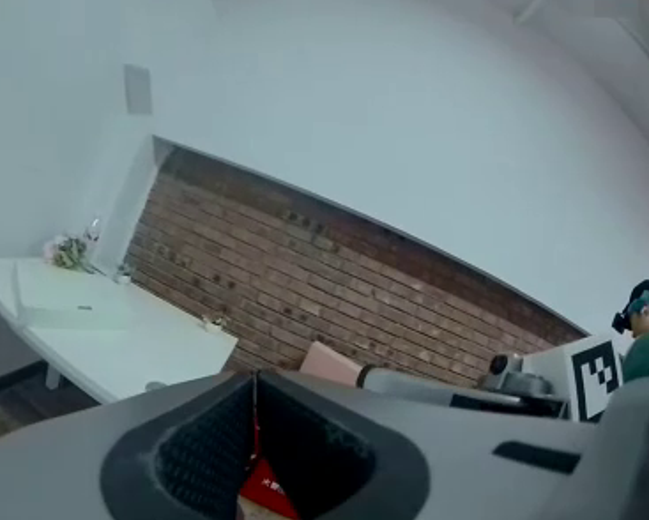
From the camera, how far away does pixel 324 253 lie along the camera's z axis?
131.7cm

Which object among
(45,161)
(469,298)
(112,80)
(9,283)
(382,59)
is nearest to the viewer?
(9,283)

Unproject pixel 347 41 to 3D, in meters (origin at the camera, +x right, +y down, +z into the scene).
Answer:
(0.172, -1.073, 1.122)

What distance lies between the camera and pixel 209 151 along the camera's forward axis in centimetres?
106.3

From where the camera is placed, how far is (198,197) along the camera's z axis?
1.217 metres

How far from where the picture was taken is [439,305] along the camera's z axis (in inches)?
56.05

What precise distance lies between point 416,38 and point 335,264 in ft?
4.137

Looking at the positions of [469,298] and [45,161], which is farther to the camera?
[469,298]

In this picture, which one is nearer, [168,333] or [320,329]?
[168,333]

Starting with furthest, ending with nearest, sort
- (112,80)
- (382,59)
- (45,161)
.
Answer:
(382,59) > (112,80) > (45,161)

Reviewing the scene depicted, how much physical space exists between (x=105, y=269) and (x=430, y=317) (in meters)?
1.596

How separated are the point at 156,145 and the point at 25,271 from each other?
0.876 m

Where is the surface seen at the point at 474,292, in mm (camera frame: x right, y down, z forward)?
(830, 182, 1457)

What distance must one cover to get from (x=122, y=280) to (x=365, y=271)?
3.655 ft

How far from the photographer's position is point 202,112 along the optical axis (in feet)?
3.432

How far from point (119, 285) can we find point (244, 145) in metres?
0.820

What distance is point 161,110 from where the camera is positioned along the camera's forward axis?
1000mm

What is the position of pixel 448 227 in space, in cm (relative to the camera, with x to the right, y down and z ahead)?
(56.7, -14.2, 121.9)

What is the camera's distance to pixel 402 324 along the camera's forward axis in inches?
54.68

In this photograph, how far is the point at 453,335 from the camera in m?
1.440

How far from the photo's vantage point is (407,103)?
45.87 inches

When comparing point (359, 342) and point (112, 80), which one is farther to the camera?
point (359, 342)

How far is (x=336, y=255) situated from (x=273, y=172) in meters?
0.503
